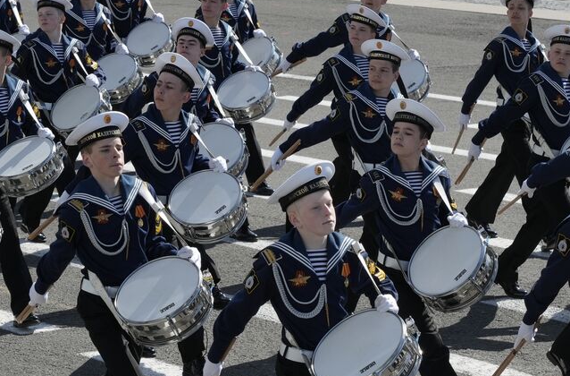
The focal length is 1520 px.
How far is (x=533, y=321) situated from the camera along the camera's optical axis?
822cm

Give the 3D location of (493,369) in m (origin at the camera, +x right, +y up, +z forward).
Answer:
(1.41, -1.22, 10.29)

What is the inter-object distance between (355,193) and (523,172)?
12.6ft

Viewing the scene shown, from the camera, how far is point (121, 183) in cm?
849

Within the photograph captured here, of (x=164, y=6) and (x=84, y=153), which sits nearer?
(x=84, y=153)

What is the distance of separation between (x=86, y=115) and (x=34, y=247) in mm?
1343

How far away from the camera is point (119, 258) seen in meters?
8.34

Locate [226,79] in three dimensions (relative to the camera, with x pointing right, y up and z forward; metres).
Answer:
(-0.54, 1.00, 14.09)

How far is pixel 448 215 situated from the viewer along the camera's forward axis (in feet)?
29.7

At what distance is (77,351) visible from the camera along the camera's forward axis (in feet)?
35.1

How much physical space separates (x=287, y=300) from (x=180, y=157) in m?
3.51

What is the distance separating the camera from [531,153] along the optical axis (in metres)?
12.4

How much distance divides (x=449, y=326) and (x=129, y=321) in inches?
150

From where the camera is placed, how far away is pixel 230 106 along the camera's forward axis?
13762mm

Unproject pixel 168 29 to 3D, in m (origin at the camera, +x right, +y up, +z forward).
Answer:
(-1.27, 1.72, 16.53)

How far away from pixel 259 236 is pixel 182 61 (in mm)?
3294

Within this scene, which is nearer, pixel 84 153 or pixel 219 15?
pixel 84 153

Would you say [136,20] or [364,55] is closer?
[364,55]

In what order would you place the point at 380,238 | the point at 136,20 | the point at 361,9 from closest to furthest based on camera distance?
the point at 380,238 < the point at 361,9 < the point at 136,20

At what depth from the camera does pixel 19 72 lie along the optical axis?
44.8 feet

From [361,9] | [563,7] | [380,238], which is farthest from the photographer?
[563,7]

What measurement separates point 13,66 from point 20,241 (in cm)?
158

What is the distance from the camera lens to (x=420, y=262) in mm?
8822
